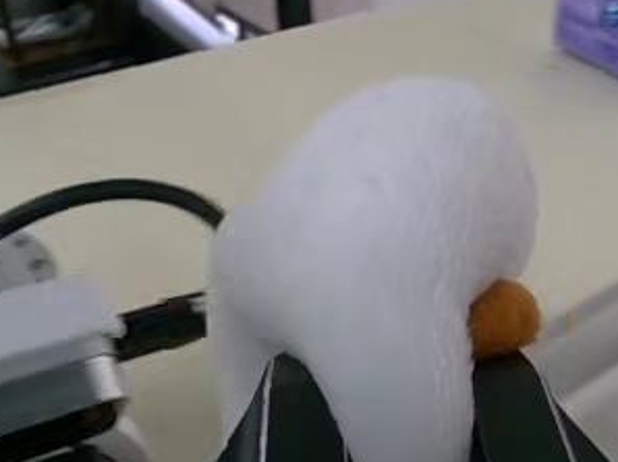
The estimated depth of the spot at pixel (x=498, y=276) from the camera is 3.1 in.
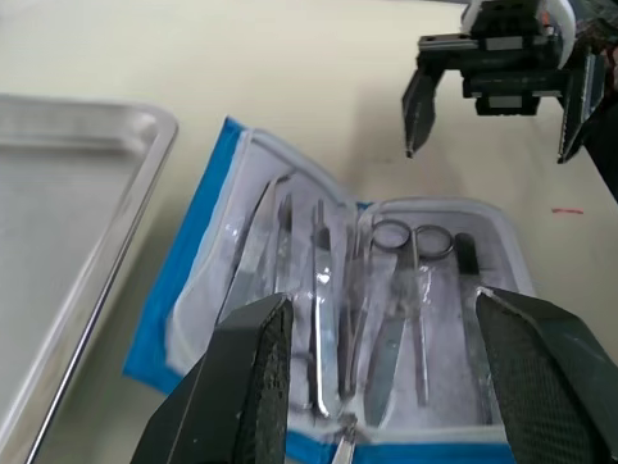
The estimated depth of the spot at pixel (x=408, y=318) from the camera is 9.5 in.
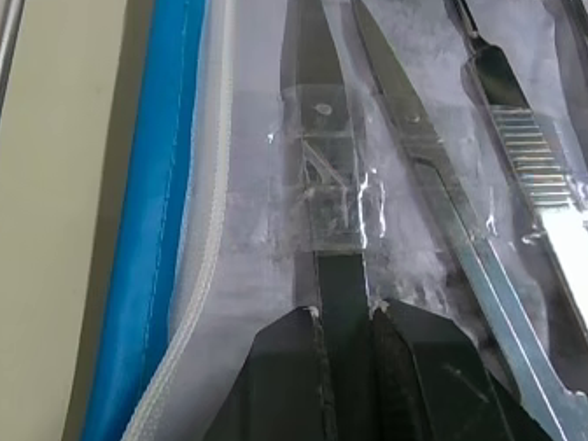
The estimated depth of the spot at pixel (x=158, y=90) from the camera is 5.2 in.
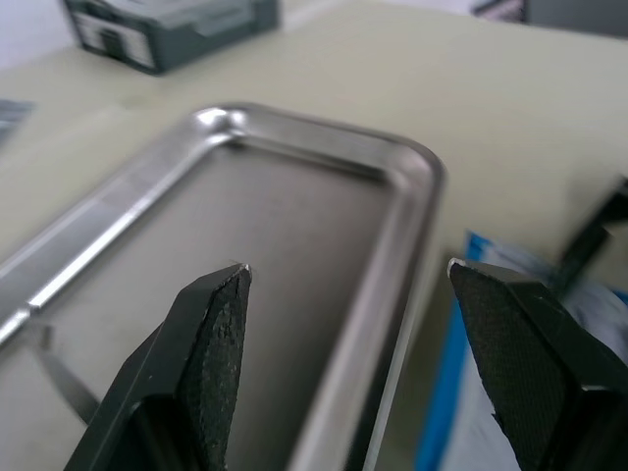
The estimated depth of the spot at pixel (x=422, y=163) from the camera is 10.7 in.
